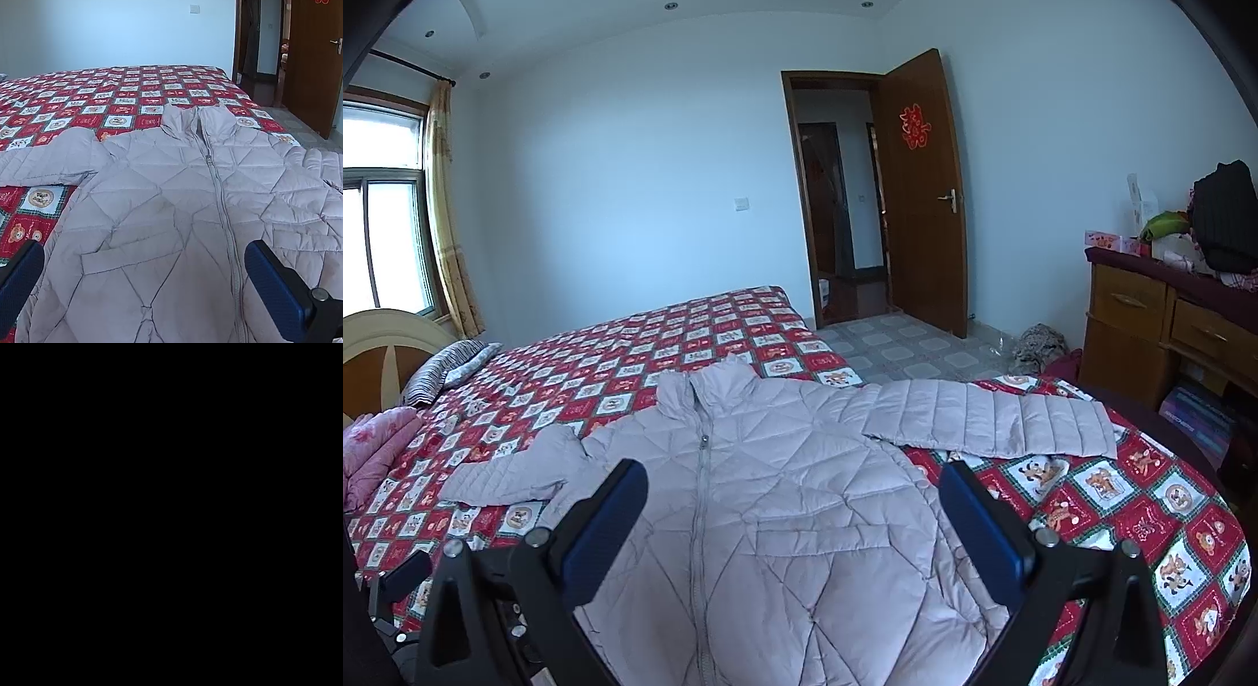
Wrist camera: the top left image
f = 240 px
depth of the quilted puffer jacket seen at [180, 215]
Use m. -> 0.346 m.
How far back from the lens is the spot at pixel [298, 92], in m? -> 2.422 m.
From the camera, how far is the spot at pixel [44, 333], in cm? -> 20.4 cm.
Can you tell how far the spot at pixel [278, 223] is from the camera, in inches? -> 11.9 in.
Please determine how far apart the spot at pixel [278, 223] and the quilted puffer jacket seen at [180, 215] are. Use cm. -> 14.0 cm.
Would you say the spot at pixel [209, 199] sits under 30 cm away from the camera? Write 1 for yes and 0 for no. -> 0
